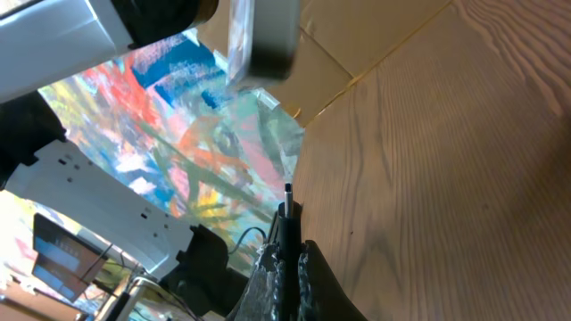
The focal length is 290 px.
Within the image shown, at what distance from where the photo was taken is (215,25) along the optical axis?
75.5 centimetres

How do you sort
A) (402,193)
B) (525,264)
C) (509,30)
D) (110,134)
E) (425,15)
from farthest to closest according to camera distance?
(110,134) → (425,15) → (509,30) → (402,193) → (525,264)

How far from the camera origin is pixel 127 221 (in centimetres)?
33.9

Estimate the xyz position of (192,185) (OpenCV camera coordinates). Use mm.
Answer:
(-383, 110, 1225)

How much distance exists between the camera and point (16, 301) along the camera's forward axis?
3.088m

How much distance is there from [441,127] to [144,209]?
39.9cm

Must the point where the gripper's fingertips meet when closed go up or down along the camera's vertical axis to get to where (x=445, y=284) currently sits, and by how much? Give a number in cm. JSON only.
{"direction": "down", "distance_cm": 7.6}

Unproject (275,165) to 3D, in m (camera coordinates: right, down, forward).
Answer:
(-0.027, 0.023, 1.038)

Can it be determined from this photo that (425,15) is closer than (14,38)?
No

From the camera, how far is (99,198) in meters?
0.327

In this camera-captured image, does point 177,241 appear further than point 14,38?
Yes

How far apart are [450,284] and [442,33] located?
48.1 cm

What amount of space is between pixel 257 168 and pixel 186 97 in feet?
1.133

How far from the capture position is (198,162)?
1.124 meters

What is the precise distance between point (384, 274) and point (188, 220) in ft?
4.075

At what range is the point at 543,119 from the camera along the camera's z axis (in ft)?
0.899

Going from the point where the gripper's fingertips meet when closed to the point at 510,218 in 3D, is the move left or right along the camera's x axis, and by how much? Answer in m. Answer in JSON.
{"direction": "right", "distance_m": 0.193}

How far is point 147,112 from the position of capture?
101.8cm

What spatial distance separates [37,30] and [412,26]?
67.7 centimetres

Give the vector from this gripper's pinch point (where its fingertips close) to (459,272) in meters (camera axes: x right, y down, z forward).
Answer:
(0.154, 0.064, 0.155)

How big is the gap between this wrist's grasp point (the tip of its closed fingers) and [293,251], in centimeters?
1.3

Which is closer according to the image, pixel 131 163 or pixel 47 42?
pixel 47 42

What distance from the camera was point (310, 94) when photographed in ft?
2.699

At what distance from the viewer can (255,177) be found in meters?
1.104

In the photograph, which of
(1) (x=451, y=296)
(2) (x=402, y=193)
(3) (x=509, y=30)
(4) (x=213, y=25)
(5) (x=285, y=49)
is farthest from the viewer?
(4) (x=213, y=25)

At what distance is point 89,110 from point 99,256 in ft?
2.461

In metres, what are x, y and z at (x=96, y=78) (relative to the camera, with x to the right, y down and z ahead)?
(-0.629, -0.271, 0.971)
